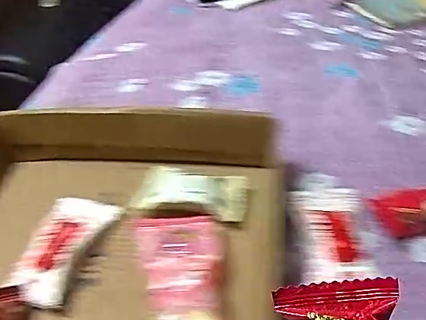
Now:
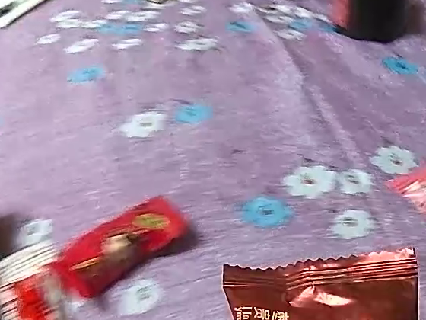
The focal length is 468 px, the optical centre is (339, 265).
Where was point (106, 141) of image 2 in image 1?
[375, 129]
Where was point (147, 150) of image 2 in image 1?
[414, 145]
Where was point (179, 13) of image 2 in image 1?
[411, 42]
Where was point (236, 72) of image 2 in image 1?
out of view
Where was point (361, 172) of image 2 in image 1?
out of view
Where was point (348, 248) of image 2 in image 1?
out of view
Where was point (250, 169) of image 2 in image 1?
out of view
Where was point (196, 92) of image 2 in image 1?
out of view
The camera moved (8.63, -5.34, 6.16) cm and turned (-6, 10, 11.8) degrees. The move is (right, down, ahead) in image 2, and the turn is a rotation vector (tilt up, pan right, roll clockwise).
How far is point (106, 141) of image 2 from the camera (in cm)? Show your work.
Same point in image 1: (375, 129)
Lens distortion: too large to triangulate
Depth ≈ 24.8 cm
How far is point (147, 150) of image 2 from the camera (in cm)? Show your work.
Same point in image 1: (414, 145)
Lens distortion: too large to triangulate
Depth ≈ 24.5 cm
